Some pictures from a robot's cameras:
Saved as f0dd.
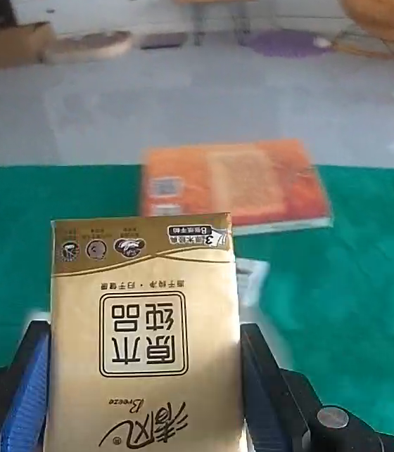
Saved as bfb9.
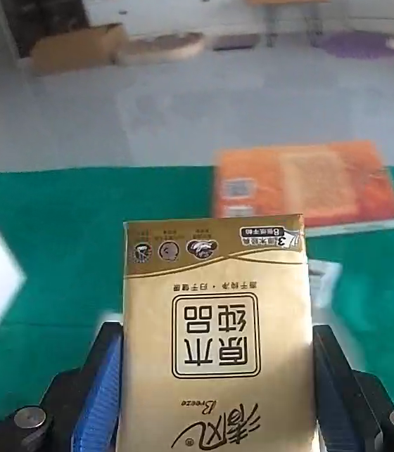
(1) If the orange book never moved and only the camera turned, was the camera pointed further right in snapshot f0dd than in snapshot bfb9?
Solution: yes
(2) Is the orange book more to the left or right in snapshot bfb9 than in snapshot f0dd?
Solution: right
